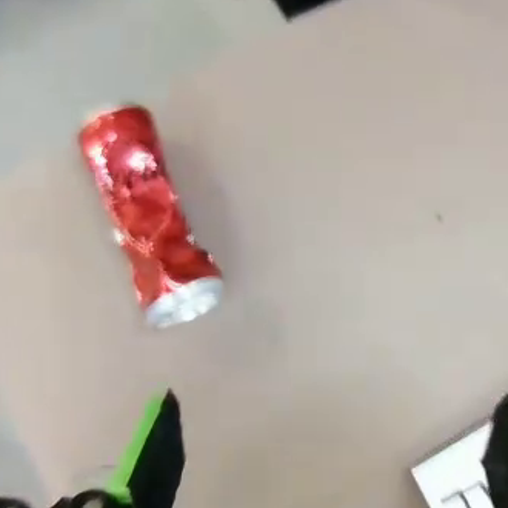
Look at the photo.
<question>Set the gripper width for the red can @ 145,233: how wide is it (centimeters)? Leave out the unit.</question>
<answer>4.2</answer>
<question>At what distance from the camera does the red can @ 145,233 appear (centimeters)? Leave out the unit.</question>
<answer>30.5</answer>
